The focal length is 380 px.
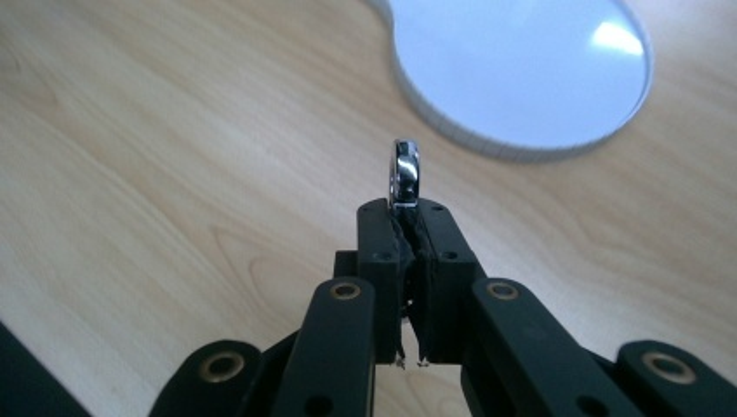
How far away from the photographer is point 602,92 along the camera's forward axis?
9.21 inches

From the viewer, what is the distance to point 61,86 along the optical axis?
0.244m

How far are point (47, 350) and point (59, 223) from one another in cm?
6.8

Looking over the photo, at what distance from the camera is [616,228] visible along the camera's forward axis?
0.709ft

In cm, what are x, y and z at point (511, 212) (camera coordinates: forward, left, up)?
(21.8, -8.3, -0.3)

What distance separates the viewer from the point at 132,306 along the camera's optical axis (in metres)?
0.195

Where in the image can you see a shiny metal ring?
[404, 174]

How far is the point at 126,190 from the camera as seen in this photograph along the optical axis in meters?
0.218

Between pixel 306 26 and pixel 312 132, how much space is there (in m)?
0.087

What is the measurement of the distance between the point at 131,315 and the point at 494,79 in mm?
247

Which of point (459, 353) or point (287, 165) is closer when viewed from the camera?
point (459, 353)

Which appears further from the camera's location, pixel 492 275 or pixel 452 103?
pixel 452 103

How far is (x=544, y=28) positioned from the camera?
0.253m

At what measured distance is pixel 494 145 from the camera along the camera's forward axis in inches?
8.79

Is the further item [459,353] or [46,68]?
[46,68]

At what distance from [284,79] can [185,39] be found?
79 mm

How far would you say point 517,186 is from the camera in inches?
8.83

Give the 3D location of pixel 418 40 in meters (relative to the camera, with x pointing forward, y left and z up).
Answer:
(0.246, -0.033, 0.109)
